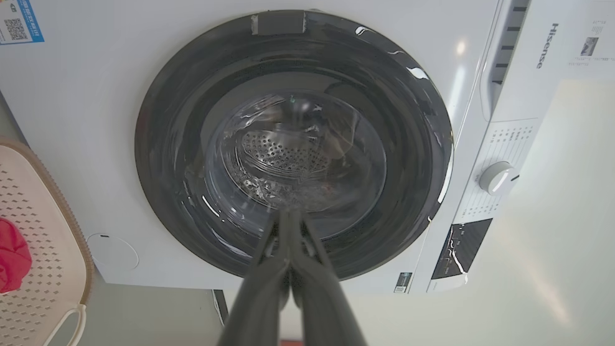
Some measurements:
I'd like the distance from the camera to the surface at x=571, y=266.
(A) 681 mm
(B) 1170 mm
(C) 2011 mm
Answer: A
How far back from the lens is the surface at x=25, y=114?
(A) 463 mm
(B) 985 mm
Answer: A
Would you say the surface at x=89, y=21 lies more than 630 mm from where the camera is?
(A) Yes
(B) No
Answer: B
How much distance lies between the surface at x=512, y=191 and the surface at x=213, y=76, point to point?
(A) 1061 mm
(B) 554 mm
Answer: B
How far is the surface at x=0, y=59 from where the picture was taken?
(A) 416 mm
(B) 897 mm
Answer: A
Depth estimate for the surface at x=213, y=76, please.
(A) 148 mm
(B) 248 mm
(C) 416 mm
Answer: C
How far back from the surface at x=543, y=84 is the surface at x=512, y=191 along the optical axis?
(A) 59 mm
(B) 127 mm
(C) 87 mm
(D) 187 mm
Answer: B
